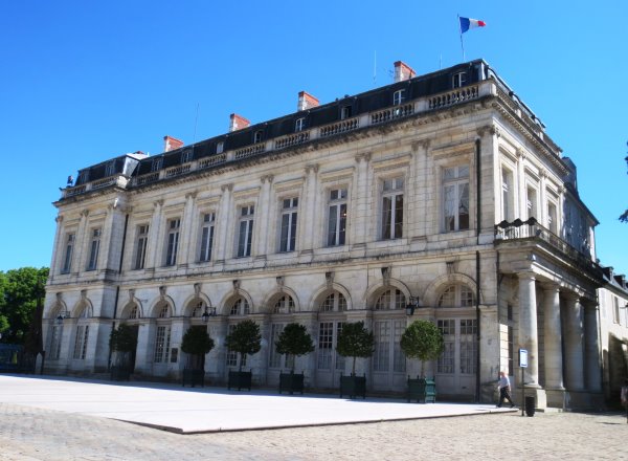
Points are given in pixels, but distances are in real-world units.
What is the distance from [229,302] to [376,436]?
666 inches

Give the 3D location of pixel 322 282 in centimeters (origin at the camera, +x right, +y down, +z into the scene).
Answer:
(33, 191, 2225)

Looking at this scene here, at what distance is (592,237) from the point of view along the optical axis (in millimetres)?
31719

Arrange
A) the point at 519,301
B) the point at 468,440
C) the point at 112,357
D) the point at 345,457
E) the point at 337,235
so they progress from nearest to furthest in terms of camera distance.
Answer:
the point at 345,457
the point at 468,440
the point at 519,301
the point at 337,235
the point at 112,357

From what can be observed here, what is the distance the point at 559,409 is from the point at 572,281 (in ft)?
17.6

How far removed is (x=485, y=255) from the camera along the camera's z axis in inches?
739

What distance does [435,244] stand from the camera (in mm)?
19906

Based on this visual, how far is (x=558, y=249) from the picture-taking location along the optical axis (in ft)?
65.5

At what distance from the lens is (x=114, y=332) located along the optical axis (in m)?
27.9

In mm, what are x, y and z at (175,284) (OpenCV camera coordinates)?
(-6313, 2454, 27484)

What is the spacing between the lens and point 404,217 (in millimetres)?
21000

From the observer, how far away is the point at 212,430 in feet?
27.5

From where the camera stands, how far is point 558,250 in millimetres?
19922

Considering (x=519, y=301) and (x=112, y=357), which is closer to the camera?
(x=519, y=301)

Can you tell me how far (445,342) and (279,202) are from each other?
9153 mm

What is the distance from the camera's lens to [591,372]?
23.7 meters

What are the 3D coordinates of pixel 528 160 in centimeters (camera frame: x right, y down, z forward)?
(787, -256, 2220)

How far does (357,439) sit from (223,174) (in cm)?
1981

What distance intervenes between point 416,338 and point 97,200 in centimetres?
2077

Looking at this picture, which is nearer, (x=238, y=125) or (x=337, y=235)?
(x=337, y=235)

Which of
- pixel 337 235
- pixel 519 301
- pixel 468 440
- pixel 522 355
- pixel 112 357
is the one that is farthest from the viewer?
pixel 112 357

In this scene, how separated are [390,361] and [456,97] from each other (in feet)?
30.3
